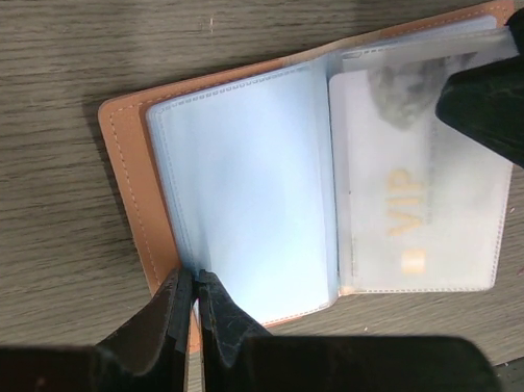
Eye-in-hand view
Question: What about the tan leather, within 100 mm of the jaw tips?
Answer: yes

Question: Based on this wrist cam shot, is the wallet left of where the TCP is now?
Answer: no

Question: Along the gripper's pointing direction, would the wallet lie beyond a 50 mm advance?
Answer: no

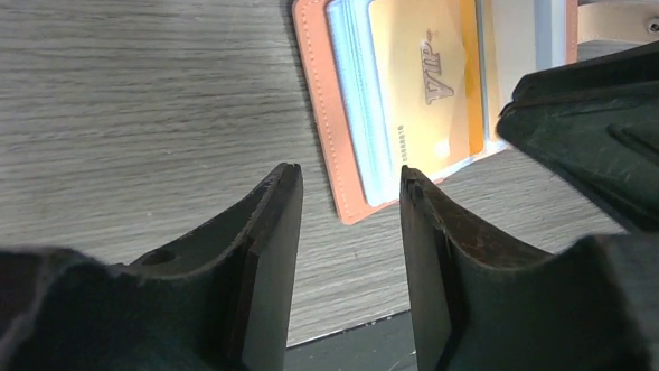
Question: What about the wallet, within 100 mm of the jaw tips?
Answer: yes

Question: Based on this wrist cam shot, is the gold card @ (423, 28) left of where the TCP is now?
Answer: no

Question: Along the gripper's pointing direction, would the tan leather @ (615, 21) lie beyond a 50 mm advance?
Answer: yes

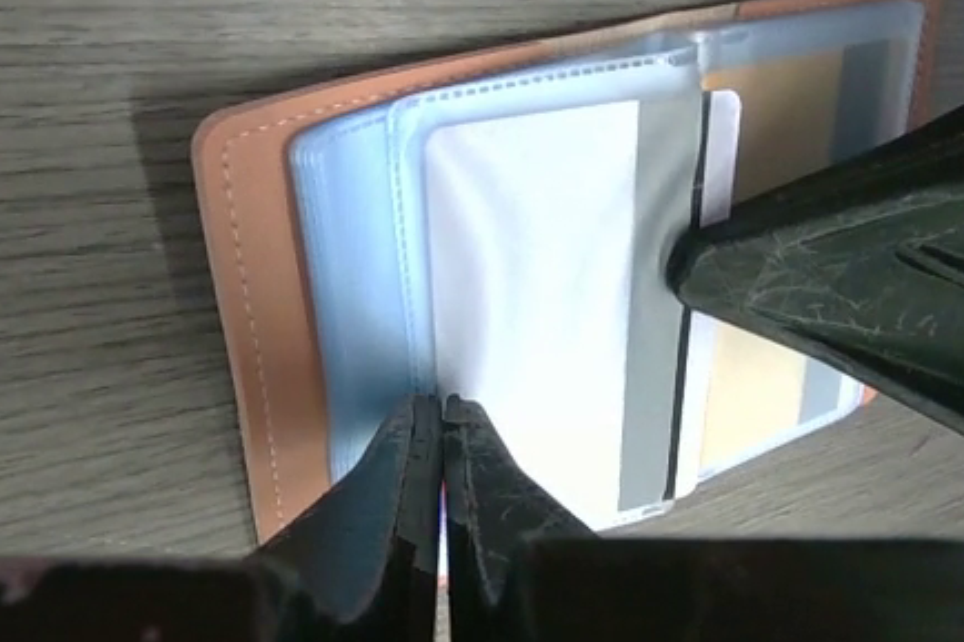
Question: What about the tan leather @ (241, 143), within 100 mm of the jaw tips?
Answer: yes

